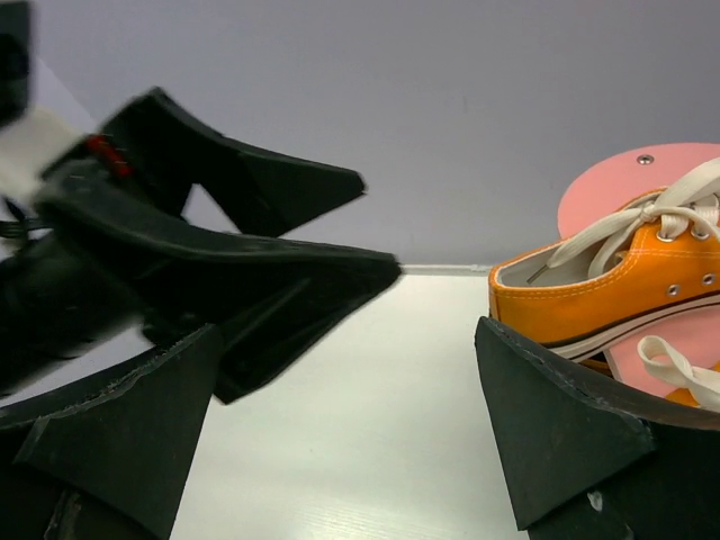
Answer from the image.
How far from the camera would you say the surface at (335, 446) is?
about 677 mm
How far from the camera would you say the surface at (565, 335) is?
about 256 mm
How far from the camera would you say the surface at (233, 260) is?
about 151 mm
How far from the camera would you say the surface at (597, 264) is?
about 266 mm
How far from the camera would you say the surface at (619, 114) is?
about 537 mm
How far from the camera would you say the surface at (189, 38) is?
about 624 mm
